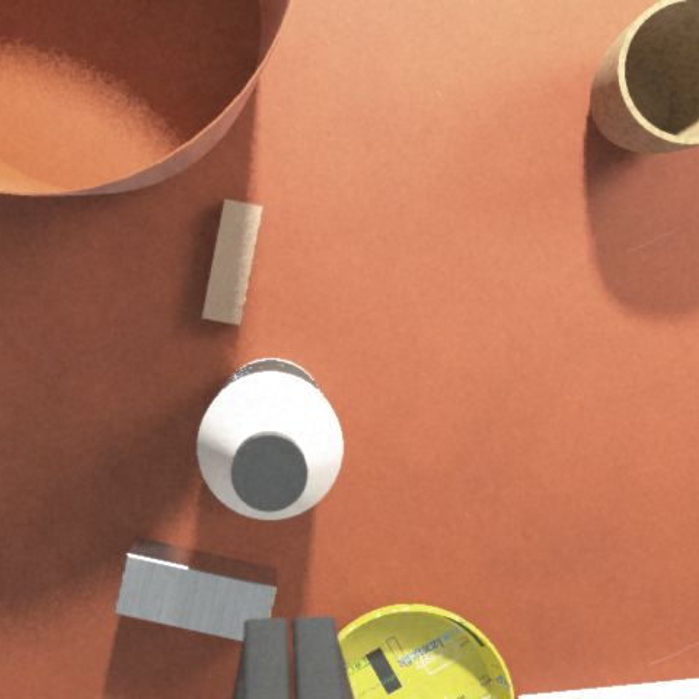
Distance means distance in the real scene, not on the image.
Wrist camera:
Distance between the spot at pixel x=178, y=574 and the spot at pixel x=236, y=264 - 0.19 metres
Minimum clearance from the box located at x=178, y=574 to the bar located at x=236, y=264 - 0.14 metres
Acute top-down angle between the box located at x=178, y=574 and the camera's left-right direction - 13°
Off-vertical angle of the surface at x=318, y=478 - 28°
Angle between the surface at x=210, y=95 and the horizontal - 0°
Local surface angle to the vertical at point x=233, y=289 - 90°
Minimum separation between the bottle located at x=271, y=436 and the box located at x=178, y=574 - 0.06 metres
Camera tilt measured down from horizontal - 84°
